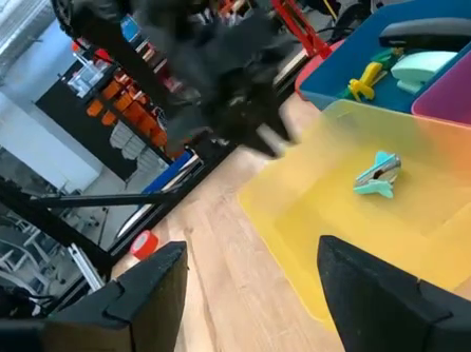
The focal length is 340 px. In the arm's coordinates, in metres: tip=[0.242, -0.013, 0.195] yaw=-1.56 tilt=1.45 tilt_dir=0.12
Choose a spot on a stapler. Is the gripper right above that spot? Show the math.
Stapler: pixel (429, 35)
Spot straight below the gripper: below the picture
Error right in the picture ≈ 0.197 m
Error up in the picture ≈ 0.357 m
Picture right, in the arm's axes = (cos(yaw), sin(yaw)) = (cos(-1.56), sin(-1.56)) = (0.011, -1.000)
Picture up, in the arm's axes = (-sin(yaw), cos(yaw)) = (1.000, 0.011)
Move = error right × picture right + error up × picture up = 0.197 × (0.011, -1.000) + 0.357 × (1.000, 0.011) = (0.359, -0.193) m
New position = tip + move = (0.242, -0.013) + (0.359, -0.193) = (0.601, -0.206) m
Distance to move = √(0.359² + (-0.193)²) = 0.408 m
Lined up (within 0.02 m)? 0.408 ≥ 0.02, so no
